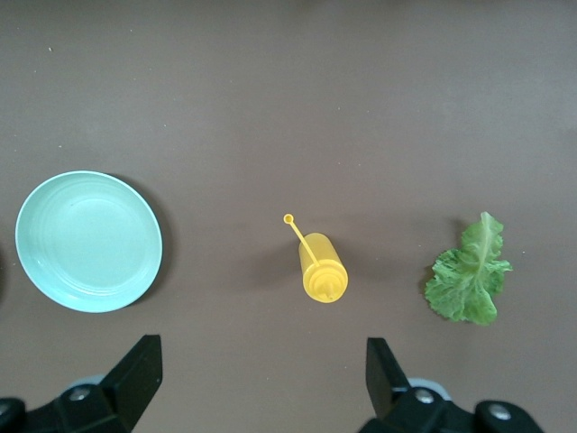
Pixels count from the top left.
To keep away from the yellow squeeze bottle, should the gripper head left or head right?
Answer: left
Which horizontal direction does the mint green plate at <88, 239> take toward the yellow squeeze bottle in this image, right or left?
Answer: right
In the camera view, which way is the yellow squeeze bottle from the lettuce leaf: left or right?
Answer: left
